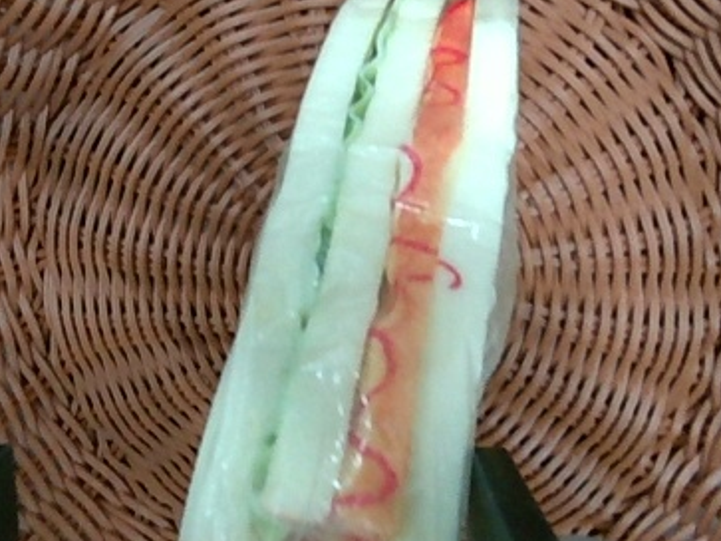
From what the wrist cam shows, up or down to be dead-on the sandwich at (370, 323)?
Up
Is the separation between the reddish-brown wicker basket at (44, 223) and the tool tip below 5 centimeters?
Nope
Do I correct left or right to get aligned with the sandwich at (370, 323)?
Right
